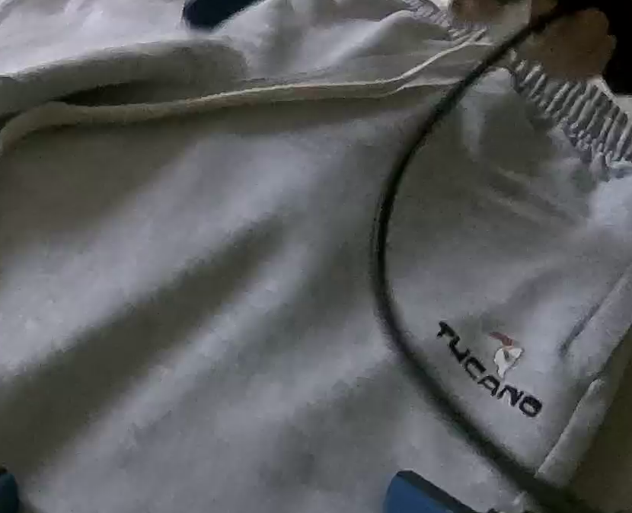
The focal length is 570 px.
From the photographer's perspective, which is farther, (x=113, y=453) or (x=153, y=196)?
(x=153, y=196)

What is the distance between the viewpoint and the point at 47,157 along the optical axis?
22.7 cm

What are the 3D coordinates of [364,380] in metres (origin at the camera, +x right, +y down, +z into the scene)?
(0.018, 0.043, 0.198)

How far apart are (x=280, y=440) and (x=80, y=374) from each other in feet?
0.228

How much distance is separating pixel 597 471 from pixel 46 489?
0.198 meters

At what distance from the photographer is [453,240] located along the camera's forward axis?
9.92 inches

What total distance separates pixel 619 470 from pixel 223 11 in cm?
21.4

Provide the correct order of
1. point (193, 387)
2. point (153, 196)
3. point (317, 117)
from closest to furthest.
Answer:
point (193, 387), point (153, 196), point (317, 117)

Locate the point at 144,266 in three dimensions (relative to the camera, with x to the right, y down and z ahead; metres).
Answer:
(-0.064, 0.003, 0.205)

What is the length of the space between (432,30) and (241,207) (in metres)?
0.227

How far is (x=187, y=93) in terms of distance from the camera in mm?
271

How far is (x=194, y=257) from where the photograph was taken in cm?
21.2

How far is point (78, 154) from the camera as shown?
233 mm

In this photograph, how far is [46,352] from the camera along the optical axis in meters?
0.173

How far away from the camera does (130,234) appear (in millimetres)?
213

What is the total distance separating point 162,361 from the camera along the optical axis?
18.2 centimetres

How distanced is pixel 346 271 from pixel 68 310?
0.108m

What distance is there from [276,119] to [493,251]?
122mm

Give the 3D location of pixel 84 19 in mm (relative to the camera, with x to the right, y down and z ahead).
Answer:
(-151, -172, 350)

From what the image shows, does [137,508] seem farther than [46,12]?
No

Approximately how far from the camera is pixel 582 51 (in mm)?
199

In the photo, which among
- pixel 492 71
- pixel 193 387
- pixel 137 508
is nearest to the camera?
pixel 137 508

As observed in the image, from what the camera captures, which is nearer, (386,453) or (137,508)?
(137,508)
